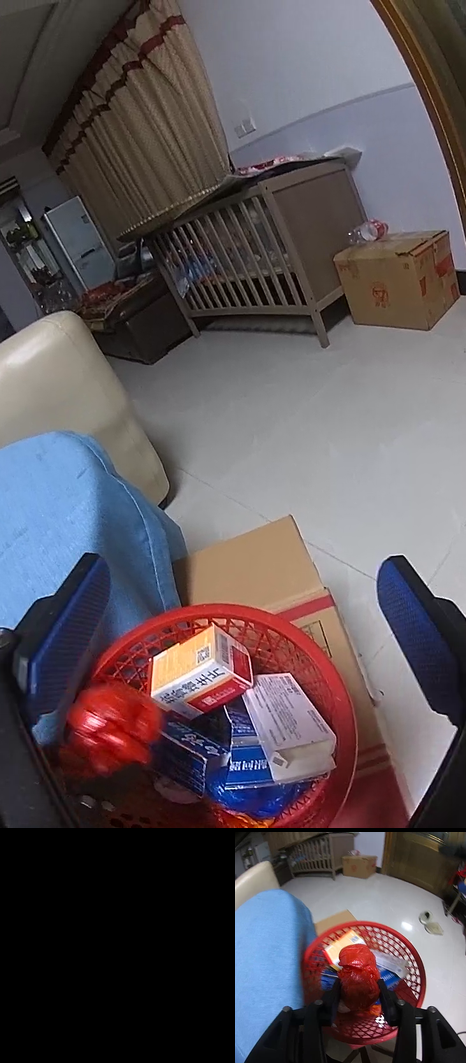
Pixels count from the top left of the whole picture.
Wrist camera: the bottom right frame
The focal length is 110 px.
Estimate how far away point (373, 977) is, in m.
0.108
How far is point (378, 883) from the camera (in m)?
1.416
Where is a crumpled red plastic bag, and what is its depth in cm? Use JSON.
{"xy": [358, 974], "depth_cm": 10.5}
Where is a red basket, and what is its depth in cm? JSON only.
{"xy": [417, 956], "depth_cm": 20.5}
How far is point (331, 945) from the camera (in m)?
0.238
